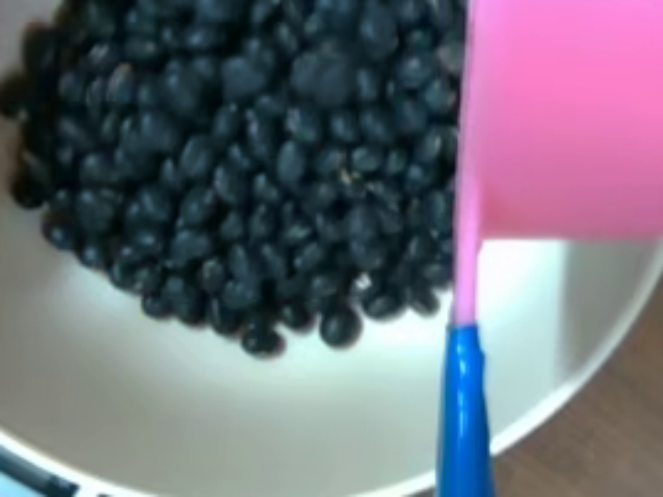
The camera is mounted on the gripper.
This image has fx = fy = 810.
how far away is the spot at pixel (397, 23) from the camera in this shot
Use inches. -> 7.9
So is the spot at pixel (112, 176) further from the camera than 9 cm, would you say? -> yes
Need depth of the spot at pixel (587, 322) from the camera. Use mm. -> 161
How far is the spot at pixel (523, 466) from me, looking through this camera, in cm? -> 25.7
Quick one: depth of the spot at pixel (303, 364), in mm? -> 211
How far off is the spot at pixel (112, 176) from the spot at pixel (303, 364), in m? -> 0.065
